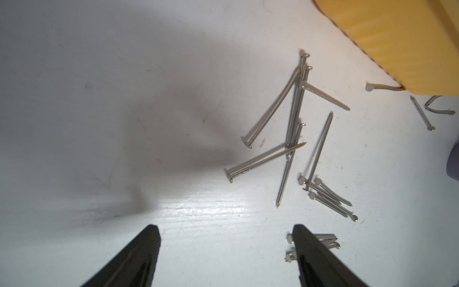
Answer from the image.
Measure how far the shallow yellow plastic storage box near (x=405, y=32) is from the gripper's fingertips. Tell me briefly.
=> Something like 18.4 cm.
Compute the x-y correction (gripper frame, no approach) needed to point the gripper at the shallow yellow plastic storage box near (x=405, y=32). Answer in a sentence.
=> The gripper should go 13.3 cm to the right and 10.1 cm up.
